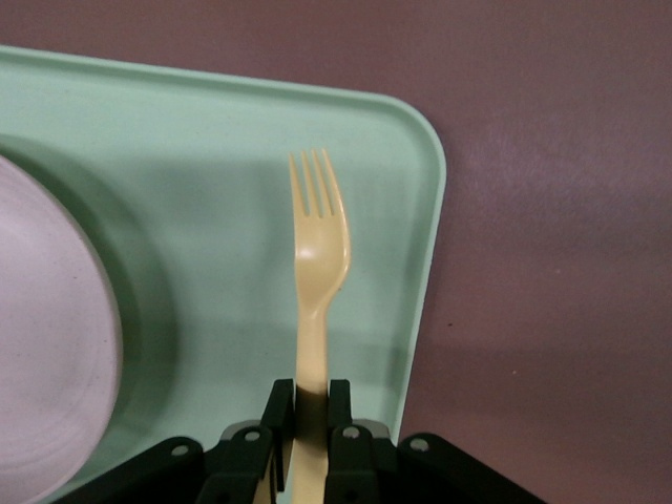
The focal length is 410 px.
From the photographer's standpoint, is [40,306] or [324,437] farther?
[40,306]

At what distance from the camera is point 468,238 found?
7.67 inches

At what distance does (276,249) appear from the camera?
19.9 centimetres

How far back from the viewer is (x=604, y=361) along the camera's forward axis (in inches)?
7.90

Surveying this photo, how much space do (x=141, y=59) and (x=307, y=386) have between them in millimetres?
168

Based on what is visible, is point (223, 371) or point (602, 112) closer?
point (602, 112)

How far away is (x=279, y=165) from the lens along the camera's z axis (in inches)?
7.59

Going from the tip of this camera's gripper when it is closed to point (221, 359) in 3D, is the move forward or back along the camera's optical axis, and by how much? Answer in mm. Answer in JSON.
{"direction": "forward", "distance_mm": 47}

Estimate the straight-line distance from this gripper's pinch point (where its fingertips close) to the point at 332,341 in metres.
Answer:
0.04

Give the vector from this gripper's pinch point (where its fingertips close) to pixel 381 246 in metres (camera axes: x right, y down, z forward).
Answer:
(0.031, -0.063, 0.032)

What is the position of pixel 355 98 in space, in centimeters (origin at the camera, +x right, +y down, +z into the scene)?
(0.7, -6.9, 18.0)

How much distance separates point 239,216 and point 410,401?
0.421 feet

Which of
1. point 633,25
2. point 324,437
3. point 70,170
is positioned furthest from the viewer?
point 70,170

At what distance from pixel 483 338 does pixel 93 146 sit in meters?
0.21

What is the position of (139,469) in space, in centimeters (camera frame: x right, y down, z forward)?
(-5.0, 5.4, 10.1)

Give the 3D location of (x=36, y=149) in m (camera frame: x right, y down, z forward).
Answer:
(-0.149, -0.051, 0.199)

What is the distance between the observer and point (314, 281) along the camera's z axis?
0.15 m

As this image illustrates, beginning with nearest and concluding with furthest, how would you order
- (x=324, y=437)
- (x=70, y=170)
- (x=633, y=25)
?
(x=324, y=437), (x=633, y=25), (x=70, y=170)

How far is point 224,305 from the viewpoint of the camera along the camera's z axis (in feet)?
0.68

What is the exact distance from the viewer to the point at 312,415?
145 millimetres

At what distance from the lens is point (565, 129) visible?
0.602ft

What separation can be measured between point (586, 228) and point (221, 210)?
0.573ft

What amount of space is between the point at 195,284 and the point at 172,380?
5.5cm

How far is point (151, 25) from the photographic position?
18.7 centimetres

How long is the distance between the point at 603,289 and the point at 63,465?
0.943 ft

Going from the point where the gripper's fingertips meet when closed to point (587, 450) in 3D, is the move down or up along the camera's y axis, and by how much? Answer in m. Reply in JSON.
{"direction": "down", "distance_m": 0.043}
